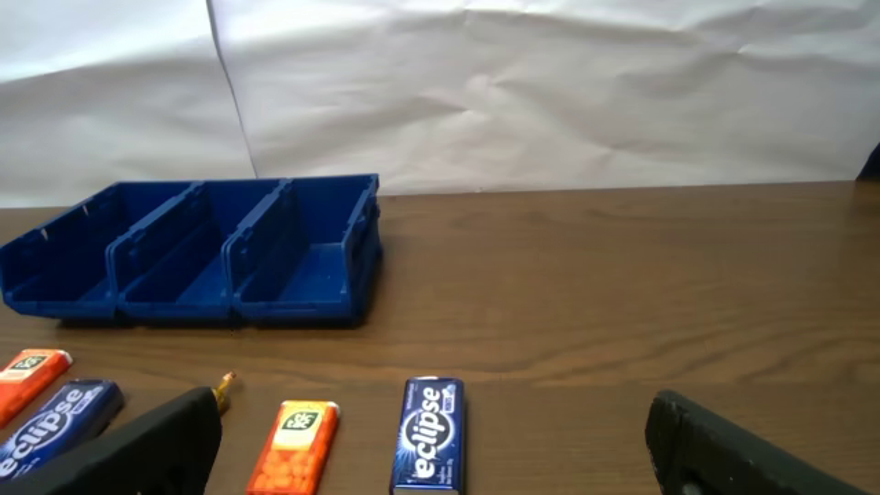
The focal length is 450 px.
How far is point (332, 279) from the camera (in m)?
0.445
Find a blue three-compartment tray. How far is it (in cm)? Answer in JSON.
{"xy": [255, 249], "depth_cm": 38.6}
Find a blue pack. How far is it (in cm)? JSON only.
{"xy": [429, 458], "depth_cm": 24.6}
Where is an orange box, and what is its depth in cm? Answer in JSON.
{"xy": [289, 469], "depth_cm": 25.4}
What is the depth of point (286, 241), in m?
0.451
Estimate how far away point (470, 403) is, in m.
0.309
